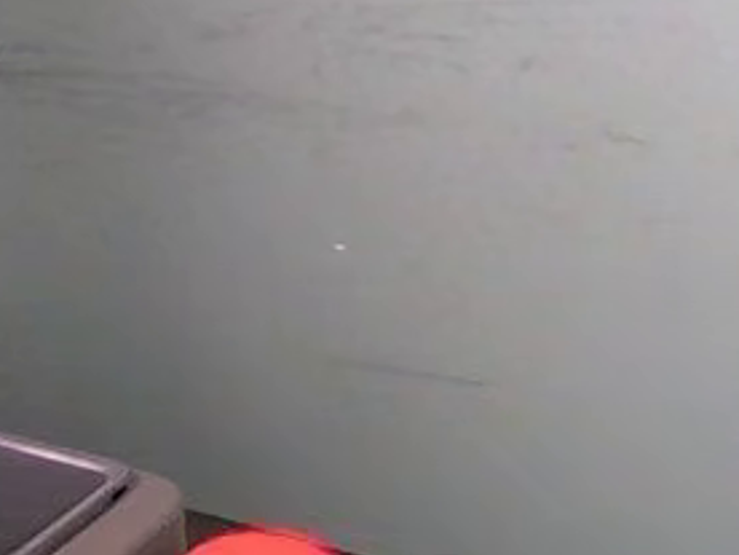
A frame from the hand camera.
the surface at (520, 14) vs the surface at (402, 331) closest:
surface at (520, 14)
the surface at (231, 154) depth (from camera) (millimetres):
777
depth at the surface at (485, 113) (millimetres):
697
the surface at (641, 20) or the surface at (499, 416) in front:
surface at (641, 20)
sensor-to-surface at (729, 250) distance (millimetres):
670
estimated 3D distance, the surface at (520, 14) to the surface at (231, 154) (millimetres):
236
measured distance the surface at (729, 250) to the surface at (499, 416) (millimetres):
195
